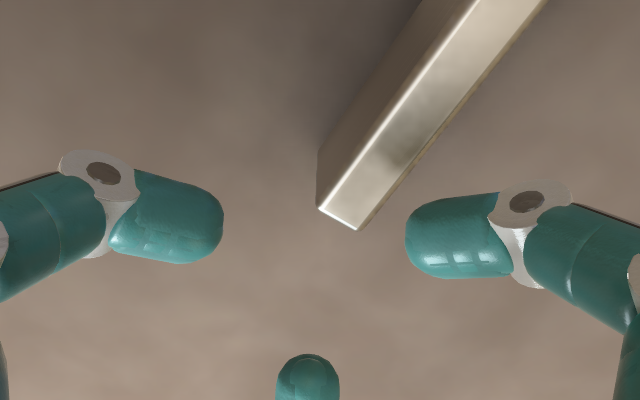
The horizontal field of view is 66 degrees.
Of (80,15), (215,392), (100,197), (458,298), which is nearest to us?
(100,197)

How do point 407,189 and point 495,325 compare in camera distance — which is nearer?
point 407,189

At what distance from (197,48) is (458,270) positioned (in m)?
0.12

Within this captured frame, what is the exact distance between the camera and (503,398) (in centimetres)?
25.0

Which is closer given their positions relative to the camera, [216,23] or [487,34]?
[487,34]

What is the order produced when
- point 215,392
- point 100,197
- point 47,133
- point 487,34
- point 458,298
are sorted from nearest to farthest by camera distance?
point 100,197 < point 487,34 < point 47,133 < point 458,298 < point 215,392

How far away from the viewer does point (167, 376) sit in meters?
0.24

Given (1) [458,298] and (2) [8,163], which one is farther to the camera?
(1) [458,298]

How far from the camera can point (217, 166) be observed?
0.624 ft

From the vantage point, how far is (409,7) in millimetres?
162

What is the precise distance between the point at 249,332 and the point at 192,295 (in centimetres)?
3.3

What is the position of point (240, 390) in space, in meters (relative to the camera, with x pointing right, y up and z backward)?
(-0.041, -0.097, -0.250)

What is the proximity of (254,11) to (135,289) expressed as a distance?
13.2cm

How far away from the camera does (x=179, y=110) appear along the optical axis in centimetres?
18.0

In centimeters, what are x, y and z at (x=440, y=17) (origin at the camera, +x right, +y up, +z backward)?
(3.2, 4.9, -13.1)

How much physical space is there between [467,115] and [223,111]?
89 millimetres

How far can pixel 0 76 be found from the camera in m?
0.17

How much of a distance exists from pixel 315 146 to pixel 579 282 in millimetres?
119

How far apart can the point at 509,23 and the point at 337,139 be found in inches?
2.51

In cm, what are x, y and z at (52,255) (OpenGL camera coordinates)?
(-4.5, -0.9, -8.2)

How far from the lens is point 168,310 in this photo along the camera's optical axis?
0.23m

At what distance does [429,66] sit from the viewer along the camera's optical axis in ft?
0.42

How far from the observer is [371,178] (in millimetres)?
142
